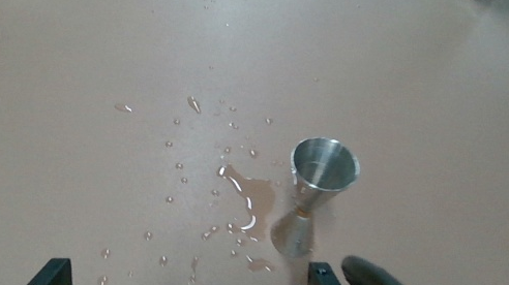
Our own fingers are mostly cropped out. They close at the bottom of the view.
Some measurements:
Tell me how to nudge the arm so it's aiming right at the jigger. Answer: Move 8.1 centimetres right and 0.9 centimetres up to align with the jigger.
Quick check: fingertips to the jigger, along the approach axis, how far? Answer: Roughly 11.4 centimetres ahead of the tips.
